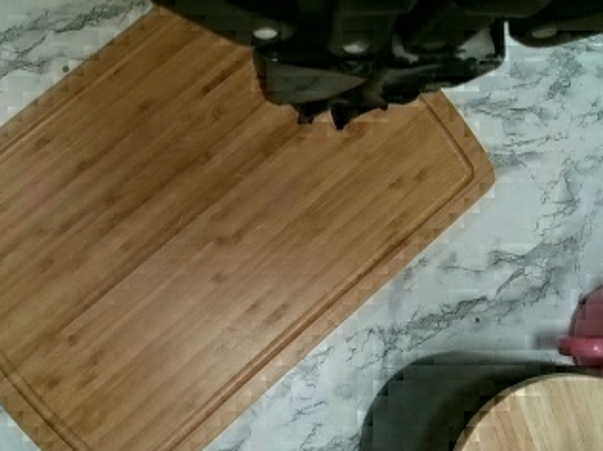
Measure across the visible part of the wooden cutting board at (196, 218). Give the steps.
Real size ~ 29.3 cm
Opposite edges: (76, 71), (306, 352)
Size in pixels = sqrt((306 - 76)**2 + (352 - 71)**2) = 363 px
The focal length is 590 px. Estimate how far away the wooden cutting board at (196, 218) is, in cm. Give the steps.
Depth = focal length * real size / size in pixels = 590 * 29.3 / 363 = 47.6 cm
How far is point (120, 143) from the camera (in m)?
0.475
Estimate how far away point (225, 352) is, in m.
0.446
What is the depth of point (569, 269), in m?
0.480
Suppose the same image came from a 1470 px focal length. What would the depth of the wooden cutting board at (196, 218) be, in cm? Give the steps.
Depth = focal length * real size / size in pixels = 1470 * 29.3 / 363 = 118.7 cm
